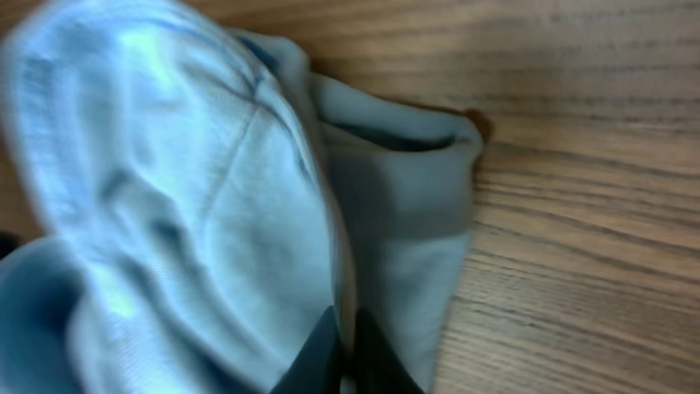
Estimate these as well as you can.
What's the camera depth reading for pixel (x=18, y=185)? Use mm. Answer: ~249 millimetres
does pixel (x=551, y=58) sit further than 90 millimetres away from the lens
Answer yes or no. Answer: Yes
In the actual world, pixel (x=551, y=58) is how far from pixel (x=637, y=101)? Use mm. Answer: ~27 millimetres
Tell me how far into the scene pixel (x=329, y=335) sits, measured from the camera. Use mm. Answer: ~74 millimetres
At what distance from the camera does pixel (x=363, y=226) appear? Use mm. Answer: ~138 millimetres
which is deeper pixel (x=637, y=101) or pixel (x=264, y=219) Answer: Pixel (x=264, y=219)
